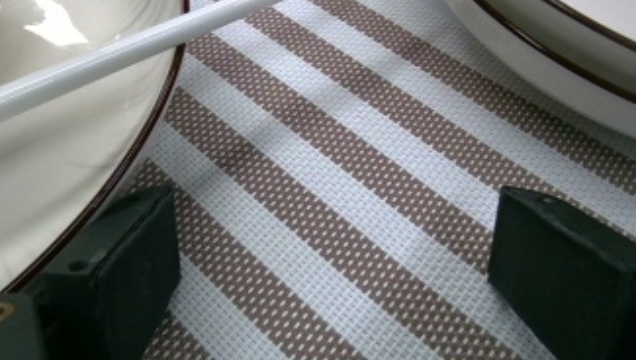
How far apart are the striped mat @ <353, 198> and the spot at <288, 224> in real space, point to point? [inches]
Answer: My estimate is 0.7 in.
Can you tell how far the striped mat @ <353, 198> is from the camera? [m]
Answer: Close to 0.112 m.
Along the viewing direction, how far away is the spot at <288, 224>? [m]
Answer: It's about 0.108 m away.
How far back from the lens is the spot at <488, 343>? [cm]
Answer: About 9.6 cm from the camera.
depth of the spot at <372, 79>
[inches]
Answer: It's 5.3 in away.
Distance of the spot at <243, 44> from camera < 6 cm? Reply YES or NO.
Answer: NO
